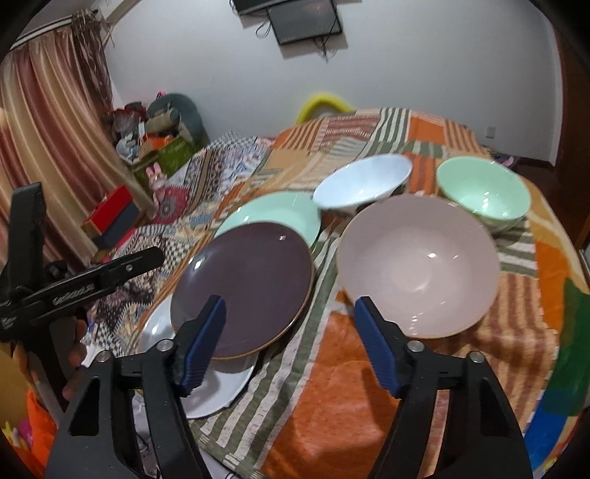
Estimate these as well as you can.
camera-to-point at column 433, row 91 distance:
99.3 centimetres.
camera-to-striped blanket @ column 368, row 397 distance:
15.5 centimetres.
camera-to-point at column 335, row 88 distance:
118.3 centimetres.
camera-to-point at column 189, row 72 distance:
119.7 centimetres.
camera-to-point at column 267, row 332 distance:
20.6 centimetres.
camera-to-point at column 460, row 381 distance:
5.5 centimetres.
